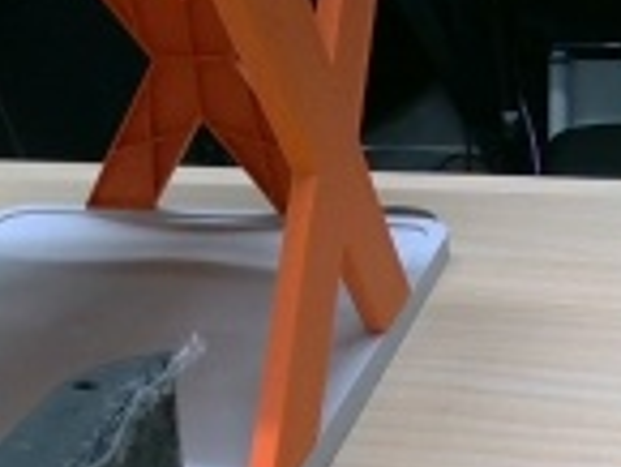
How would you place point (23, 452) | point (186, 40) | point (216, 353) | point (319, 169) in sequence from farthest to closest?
1. point (186, 40)
2. point (216, 353)
3. point (319, 169)
4. point (23, 452)

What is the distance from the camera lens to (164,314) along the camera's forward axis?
0.368 m

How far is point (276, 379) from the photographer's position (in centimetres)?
24.9

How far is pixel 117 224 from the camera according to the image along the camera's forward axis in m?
0.471

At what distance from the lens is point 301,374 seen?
0.840 ft

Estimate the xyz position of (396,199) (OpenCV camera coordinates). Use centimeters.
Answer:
(4.6, -1.8, 50.1)

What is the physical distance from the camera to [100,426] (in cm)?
8.3

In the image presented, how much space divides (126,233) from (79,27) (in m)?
1.464

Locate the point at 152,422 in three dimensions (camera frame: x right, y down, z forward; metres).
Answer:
(-0.015, 0.018, 0.089)

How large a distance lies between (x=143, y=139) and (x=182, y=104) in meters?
0.029

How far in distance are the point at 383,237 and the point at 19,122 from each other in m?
1.725

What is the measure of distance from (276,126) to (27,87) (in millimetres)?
1754

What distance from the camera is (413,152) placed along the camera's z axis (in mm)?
2524

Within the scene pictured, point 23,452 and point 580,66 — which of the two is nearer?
point 23,452

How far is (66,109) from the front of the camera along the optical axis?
1.908 m

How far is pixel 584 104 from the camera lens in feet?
6.579

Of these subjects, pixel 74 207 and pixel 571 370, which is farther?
pixel 74 207

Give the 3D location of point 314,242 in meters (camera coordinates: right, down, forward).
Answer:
(0.002, 0.003, 0.264)

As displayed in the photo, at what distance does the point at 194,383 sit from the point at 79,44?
163.3 centimetres

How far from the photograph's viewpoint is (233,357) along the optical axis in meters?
0.328

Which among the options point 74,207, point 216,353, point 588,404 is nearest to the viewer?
point 588,404
